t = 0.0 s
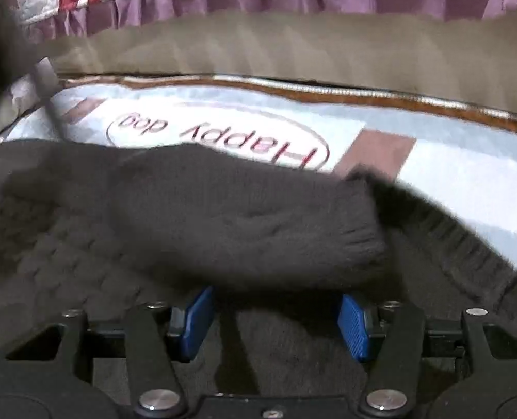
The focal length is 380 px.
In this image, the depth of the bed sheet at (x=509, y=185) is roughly eight inches.
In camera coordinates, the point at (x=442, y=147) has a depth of ten inches.
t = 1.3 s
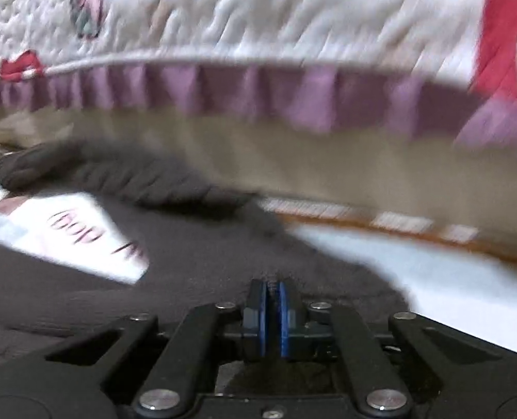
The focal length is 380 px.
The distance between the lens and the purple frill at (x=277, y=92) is eleven inches.
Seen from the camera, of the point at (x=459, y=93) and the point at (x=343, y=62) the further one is the point at (x=343, y=62).
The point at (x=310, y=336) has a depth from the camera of four inches.
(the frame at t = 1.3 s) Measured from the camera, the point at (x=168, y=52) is twelve inches away.
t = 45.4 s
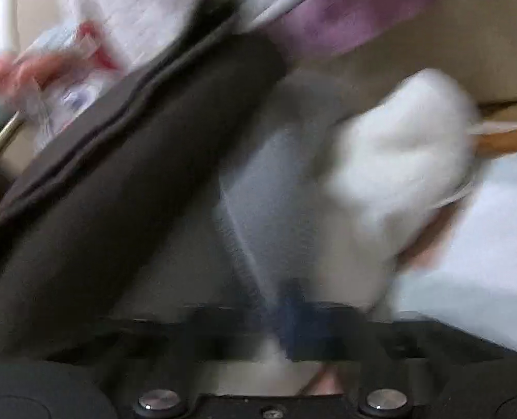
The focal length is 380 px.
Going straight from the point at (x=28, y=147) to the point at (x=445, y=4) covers twenty-nine inches.
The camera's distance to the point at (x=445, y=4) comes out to eight inches.
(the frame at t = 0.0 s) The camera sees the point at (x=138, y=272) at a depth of seven inches.
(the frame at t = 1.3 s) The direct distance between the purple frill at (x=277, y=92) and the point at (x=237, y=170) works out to four inches.
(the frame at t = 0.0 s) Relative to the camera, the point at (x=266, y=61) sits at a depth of fifteen inches.
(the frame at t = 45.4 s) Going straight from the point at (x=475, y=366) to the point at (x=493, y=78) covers nine inches.
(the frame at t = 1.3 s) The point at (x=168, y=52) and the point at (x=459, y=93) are nine inches apart.
